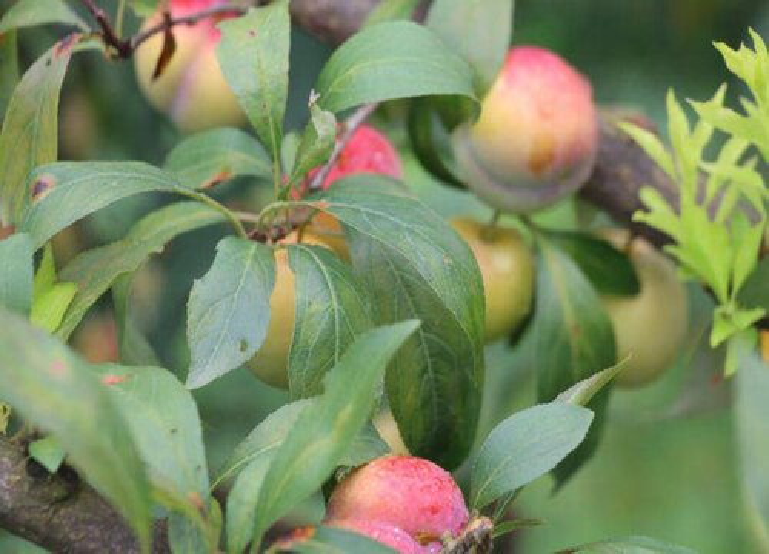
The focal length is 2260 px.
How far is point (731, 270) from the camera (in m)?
0.576
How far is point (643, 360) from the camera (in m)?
0.657
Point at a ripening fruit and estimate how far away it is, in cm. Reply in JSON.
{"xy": [531, 134], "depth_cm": 61.8}
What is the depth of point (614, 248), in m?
0.656
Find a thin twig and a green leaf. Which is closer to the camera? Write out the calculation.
Thin twig: pixel (342, 142), depth ≈ 59.9 cm
Green leaf: pixel (429, 296), depth ≈ 54.2 cm
Depths: 54.2 < 59.9
Closer to the camera: green leaf
